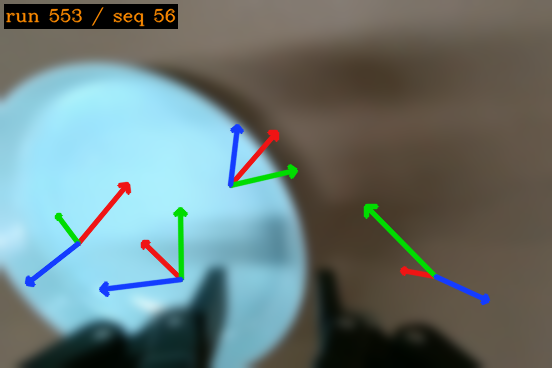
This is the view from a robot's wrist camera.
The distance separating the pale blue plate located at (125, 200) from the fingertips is 10.8 centimetres.
